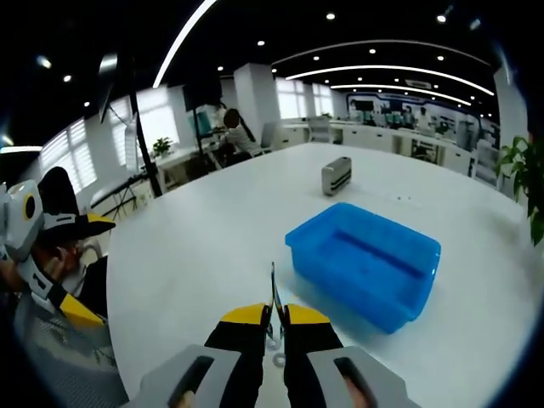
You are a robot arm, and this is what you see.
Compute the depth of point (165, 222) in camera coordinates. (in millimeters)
Around 393 mm.

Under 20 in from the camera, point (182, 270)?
Yes.

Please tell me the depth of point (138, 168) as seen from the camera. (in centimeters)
I'd estimate 51.9 cm.

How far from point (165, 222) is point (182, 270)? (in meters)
Just about 0.211 m.

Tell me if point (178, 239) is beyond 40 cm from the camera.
No.

